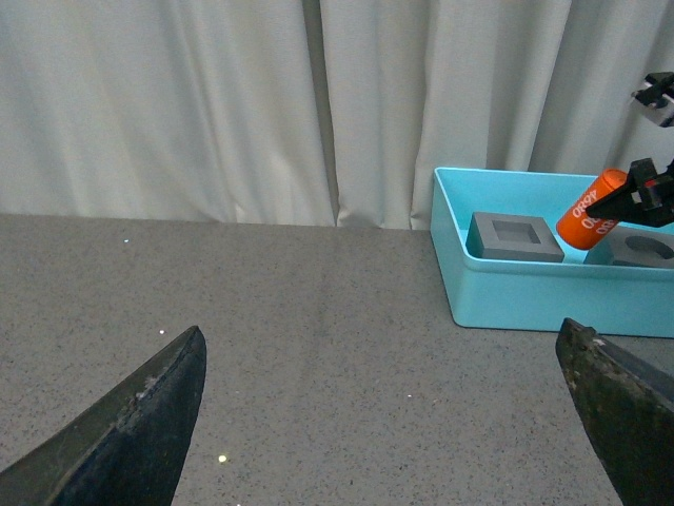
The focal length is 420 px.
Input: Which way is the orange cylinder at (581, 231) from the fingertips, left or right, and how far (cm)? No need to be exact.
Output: Right by 25 centimeters
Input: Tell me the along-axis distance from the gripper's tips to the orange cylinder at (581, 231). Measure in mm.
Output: Around 320 millimeters
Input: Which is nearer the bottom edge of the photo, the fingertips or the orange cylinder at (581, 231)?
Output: The fingertips
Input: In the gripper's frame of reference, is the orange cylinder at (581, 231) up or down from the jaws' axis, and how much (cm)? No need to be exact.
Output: Down by 13 centimeters
